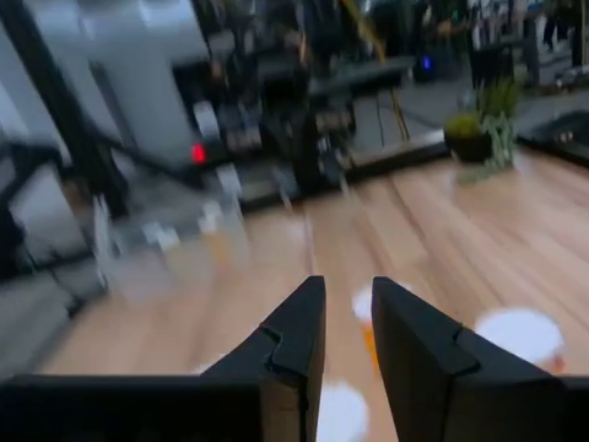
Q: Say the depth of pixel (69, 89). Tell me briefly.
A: About 0.673 metres.
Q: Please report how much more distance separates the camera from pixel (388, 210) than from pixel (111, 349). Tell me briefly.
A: Looks like 0.132 metres.
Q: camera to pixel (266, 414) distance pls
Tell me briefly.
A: 0.042 metres or so.
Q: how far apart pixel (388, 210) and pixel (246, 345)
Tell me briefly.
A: Roughly 0.552 metres in a straight line.
